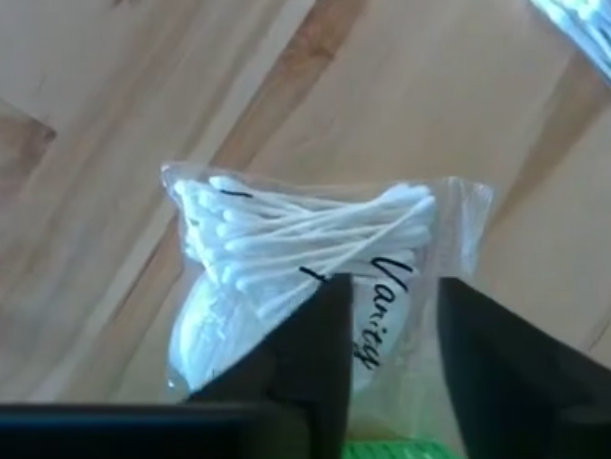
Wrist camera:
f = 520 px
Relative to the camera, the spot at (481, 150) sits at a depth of 0.195m.
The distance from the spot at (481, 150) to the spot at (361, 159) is 0.049m.
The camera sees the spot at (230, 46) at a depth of 0.171m.
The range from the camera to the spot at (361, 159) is 0.187m.
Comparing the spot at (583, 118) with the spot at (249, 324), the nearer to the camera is the spot at (249, 324).
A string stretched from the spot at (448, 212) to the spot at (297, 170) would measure 0.061m.
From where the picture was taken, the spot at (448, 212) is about 0.196m away.
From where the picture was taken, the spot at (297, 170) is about 0.184m away.
